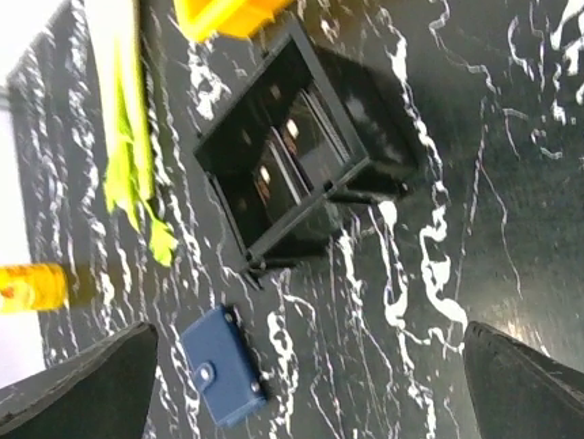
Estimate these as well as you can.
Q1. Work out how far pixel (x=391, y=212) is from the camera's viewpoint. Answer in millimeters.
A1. The range from the camera to pixel (x=391, y=212) is 398 mm.

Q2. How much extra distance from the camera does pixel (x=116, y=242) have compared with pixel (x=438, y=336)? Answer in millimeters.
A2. In this image, pixel (x=116, y=242) is behind pixel (x=438, y=336) by roughly 316 mm.

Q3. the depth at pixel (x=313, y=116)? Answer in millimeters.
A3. Relative to the camera, pixel (x=313, y=116) sits at a depth of 414 mm.

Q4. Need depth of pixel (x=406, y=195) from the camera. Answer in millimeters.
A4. Pixel (x=406, y=195) has a depth from the camera of 390 mm.

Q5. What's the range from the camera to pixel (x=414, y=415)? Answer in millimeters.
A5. In camera coordinates, pixel (x=414, y=415) has a depth of 378 mm.

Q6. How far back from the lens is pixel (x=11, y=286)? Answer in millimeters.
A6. Looking through the camera, pixel (x=11, y=286) is about 722 mm away.

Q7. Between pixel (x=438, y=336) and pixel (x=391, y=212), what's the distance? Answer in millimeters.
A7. In the real scene, pixel (x=438, y=336) and pixel (x=391, y=212) are separated by 97 mm, point to point.

